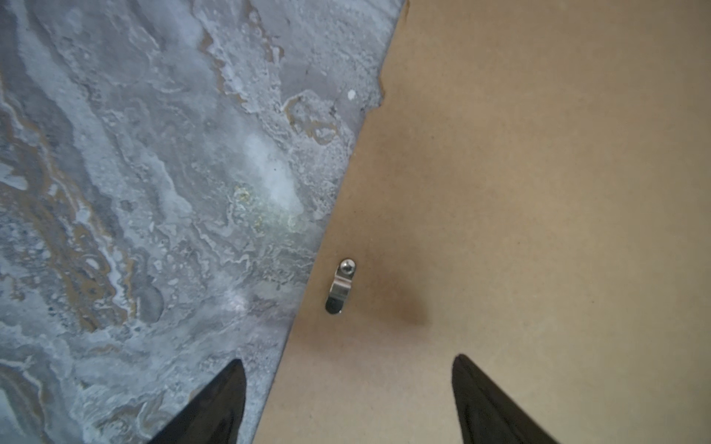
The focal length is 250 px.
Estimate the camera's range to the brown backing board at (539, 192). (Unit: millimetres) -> 109 mm
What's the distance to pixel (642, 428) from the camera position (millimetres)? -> 133 mm
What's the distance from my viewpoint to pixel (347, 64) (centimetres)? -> 9.5 cm
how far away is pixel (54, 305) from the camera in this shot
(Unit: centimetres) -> 9.9 cm
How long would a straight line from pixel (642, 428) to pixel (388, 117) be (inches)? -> 8.0 in
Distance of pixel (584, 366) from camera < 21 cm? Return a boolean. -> true
